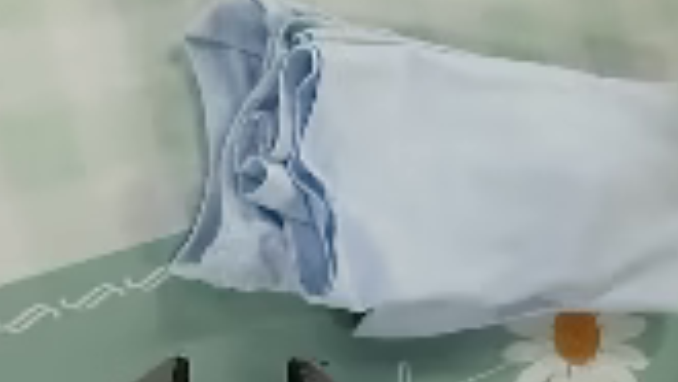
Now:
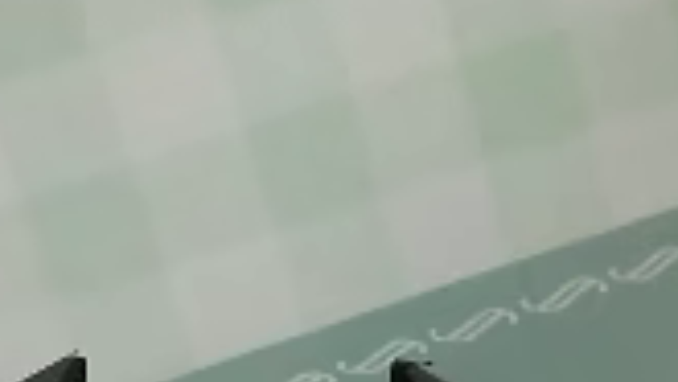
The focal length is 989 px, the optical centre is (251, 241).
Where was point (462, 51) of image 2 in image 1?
[141, 88]
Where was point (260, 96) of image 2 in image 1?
[4, 103]
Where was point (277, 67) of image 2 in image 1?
[16, 85]
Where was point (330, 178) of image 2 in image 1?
[53, 163]
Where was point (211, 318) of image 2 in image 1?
out of view
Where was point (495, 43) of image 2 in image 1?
[163, 85]
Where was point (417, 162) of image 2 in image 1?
[113, 158]
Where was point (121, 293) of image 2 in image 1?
out of view
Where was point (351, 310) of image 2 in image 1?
[68, 259]
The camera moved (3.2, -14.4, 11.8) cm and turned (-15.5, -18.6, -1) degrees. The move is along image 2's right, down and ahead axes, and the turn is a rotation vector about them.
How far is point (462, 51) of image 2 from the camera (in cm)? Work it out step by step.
Match in image 1: (141, 88)
Lens distortion: small
Corrected for the turn = (141, 88) rotated by (15.5, 18.6, 1) degrees = (478, -213)
Parallax in y = -213 - 51 = -264 px
Pixels from centre = -213 - 241 = -454 px
Depth = (focal length * move down - pixels from centre * move ahead) / parallax = (989 * (-14.4) - (-454) * 11.8) / (-264) = (-14241.6 - (-5357.2)) / (-264) = -8884.4 / (-264) = 33.7 cm
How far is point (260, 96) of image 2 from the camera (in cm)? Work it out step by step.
Match in image 1: (4, 103)
Lens distortion: small
Corrected for the turn = (4, 103) rotated by (15.5, 18.6, 1) degrees = (331, -184)
Parallax in y = -184 - 96 = -280 px
Pixels from centre = -184 - 241 = -425 px
Depth = (focal length * move down - pixels from centre * move ahead) / parallax = (989 * (-14.4) - (-425) * 11.8) / (-280) = (-14241.6 - (-5015)) / (-280) = -9226.6 / (-280) = 33.0 cm
